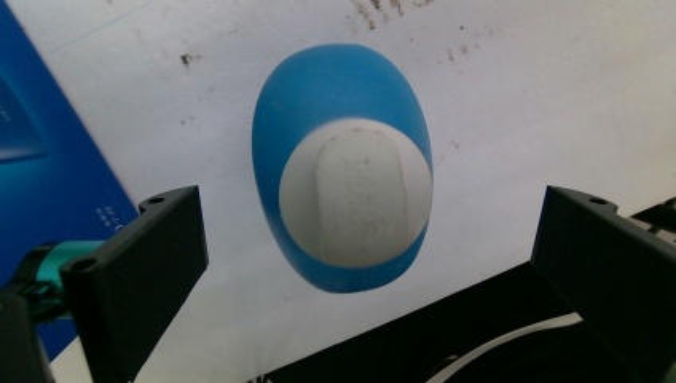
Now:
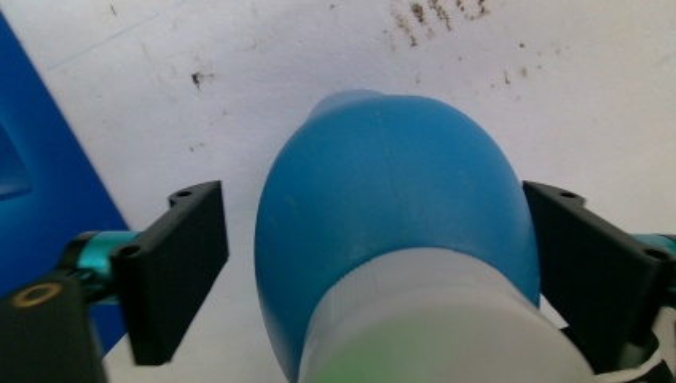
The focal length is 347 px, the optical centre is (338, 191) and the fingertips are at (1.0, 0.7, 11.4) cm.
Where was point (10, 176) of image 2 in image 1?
[22, 143]
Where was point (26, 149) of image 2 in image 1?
[37, 121]
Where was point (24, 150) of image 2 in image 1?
[36, 122]
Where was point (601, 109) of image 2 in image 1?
[528, 80]
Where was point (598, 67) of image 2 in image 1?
[524, 46]
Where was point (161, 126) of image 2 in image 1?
[155, 103]
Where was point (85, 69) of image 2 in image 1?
[84, 52]
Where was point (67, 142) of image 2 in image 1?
[70, 118]
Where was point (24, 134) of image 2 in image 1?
[35, 108]
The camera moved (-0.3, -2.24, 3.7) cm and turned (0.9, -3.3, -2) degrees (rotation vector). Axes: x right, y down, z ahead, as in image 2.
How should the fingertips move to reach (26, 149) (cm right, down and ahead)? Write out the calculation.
In image 1: (37, 121)
Lens distortion: small
Without the rotation = (37, 121) rotated by (-0.9, 3.3, 2) degrees = (74, 120)
Disparity in x = 74 - 26 = 48 px
Pixels from centre = 74 - 338 = -264 px
Depth = (focal length * move right - pixels from centre * move ahead) / disparity = (347 * (-0.3) - (-264) * 3.7) / 48 = (-104.1 - (-976.8)) / 48 = 872.7 / 48 = 18.2 cm
Right of the camera = (x - centre x) * depth / focal length = (26 - 338) * 18.2 / 347 = -16.4 cm
Down from the camera = (y - centre y) * depth / focal length = (149 - 191) * 18.2 / 347 = -2.2 cm
Offset = (right, down, depth) - fingertips = (-16.4, -2.2, 18.2) - (1.0, 0.7, 11.4) = (-17.4, -2.9, 6.8) cm
Is that point where the fingertips would close? no
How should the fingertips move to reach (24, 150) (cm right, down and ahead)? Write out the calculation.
In image 1: (36, 122)
Lens distortion: small
Without the rotation = (36, 122) rotated by (-0.9, 3.3, 2) degrees = (73, 121)
Disparity in x = 73 - 24 = 49 px
Pixels from centre = 73 - 338 = -265 px
Depth = (focal length * move right - pixels from centre * move ahead) / disparity = (347 * (-0.3) - (-265) * 3.7) / 49 = (-104.1 - (-980.5)) / 49 = 876.4 / 49 = 17.9 cm
Right of the camera = (x - centre x) * depth / focal length = (24 - 338) * 17.9 / 347 = -16.2 cm
Down from the camera = (y - centre y) * depth / focal length = (150 - 191) * 17.9 / 347 = -2.1 cm
Offset = (right, down, depth) - fingertips = (-16.2, -2.1, 17.9) - (1.0, 0.7, 11.4) = (-17.2, -2.8, 6.5) cm
Is that point where the fingertips would close? no
